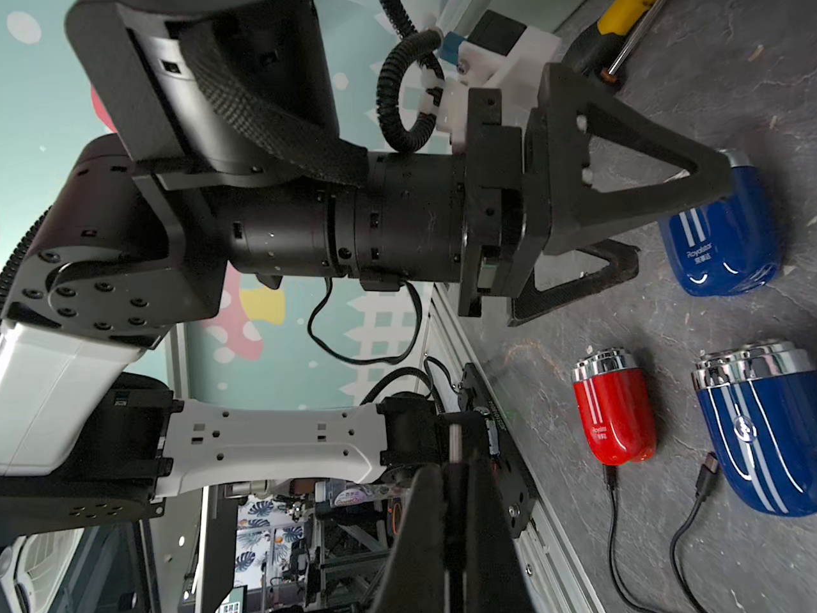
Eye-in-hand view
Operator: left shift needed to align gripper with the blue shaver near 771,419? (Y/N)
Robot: N
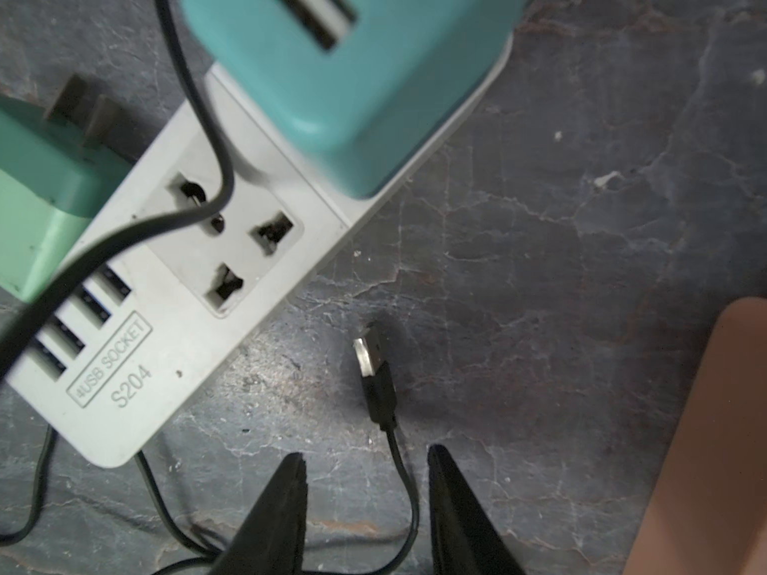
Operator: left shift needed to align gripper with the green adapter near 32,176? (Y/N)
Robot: Y
